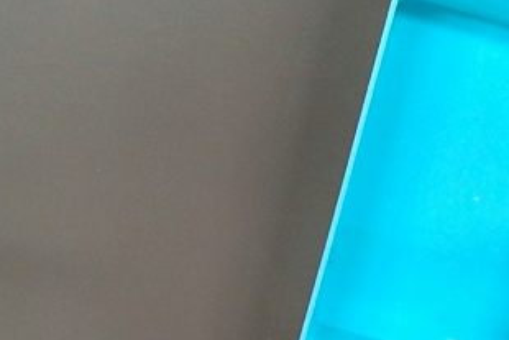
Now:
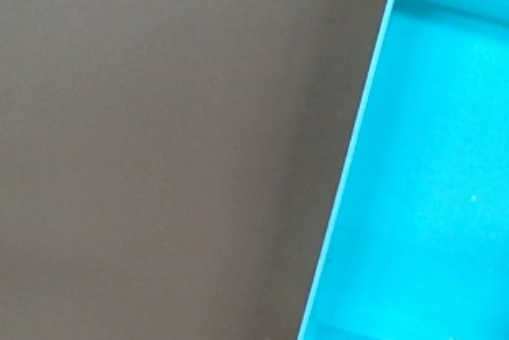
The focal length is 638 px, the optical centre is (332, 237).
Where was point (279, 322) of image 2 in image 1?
[281, 323]
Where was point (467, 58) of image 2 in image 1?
[469, 59]
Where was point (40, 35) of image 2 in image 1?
[43, 35]
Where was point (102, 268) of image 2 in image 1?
[104, 268]
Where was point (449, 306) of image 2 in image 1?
[450, 307]
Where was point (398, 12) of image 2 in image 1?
[401, 13]
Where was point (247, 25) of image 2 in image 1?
[250, 26]
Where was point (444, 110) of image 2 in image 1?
[446, 112]
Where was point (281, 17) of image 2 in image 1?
[284, 18]
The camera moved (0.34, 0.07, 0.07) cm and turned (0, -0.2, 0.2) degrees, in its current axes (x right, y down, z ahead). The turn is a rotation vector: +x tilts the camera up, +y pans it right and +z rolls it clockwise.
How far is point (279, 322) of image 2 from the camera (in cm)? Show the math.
Same point in image 1: (281, 323)
Lens distortion: small
With the camera's turn undone = (281, 323) rotated by (0, 0.2, -0.2) degrees = (284, 323)
Shift in x = 284 - 279 = 5 px, too small to triangulate
Depth by eye ≈ 59.1 cm
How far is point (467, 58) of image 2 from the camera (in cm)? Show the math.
Same point in image 1: (469, 59)
Lens distortion: small
With the camera's turn undone = (469, 59) rotated by (0, 0.2, -0.2) degrees = (471, 58)
Shift in x = 471 - 467 = 4 px, too small to triangulate
Depth by eye ≈ 52.3 cm
